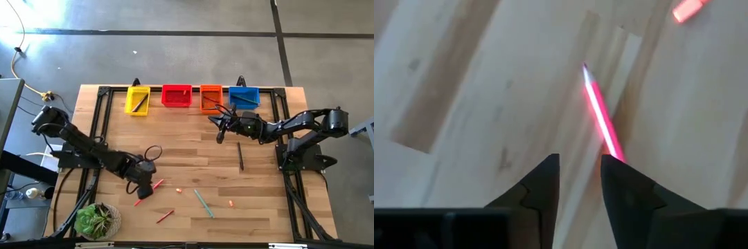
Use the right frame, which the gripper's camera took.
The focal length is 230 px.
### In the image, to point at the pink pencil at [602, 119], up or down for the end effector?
up

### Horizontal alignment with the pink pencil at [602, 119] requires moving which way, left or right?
right

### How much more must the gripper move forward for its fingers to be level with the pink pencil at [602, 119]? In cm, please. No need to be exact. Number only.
3

